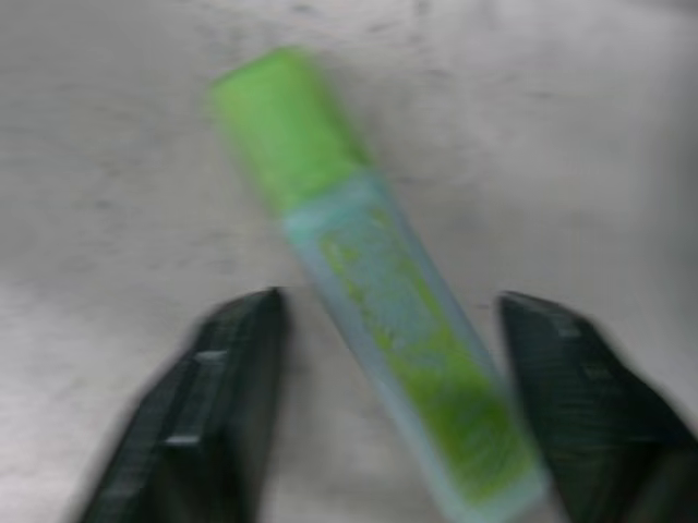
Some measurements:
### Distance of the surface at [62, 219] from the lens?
0.09m.

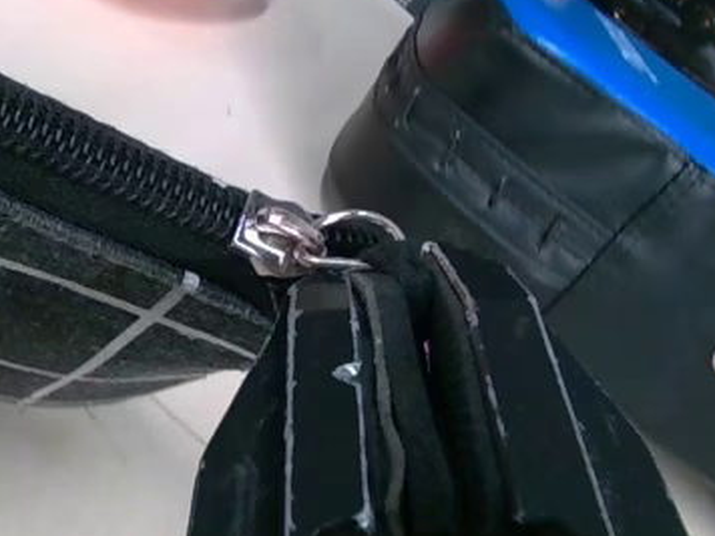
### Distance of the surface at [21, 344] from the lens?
0.12m.

